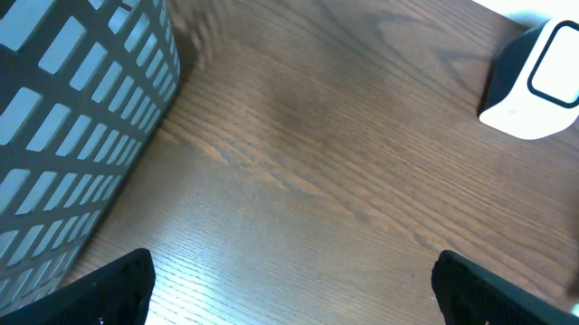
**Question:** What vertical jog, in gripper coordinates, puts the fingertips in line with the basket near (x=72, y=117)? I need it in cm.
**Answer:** It's 2.6 centimeters up.

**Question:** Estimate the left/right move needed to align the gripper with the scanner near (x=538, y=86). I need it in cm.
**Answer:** About 27.9 centimeters to the right.

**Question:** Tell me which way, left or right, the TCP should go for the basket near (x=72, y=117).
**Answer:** Pretty sure it's left.

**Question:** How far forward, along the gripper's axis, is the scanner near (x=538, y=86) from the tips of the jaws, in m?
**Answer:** Around 0.262 meters to go.

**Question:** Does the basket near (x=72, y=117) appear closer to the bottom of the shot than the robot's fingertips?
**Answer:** No.

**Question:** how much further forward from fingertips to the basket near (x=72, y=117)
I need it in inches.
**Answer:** 3.1 inches more.

